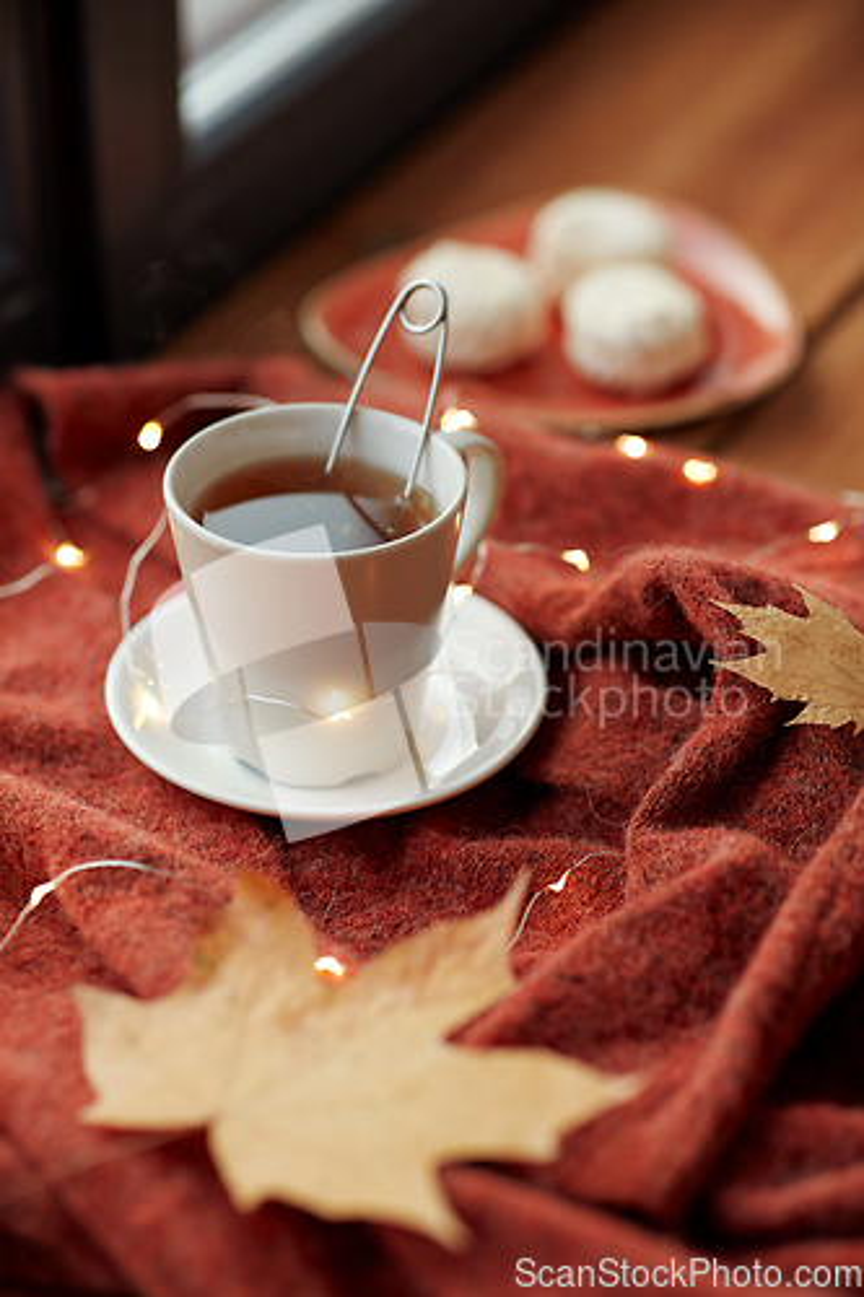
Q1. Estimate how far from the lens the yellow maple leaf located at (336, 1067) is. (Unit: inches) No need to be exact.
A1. around 19 inches

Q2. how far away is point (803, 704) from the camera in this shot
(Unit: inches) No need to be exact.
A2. around 23 inches

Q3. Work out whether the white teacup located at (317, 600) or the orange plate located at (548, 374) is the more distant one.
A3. the orange plate

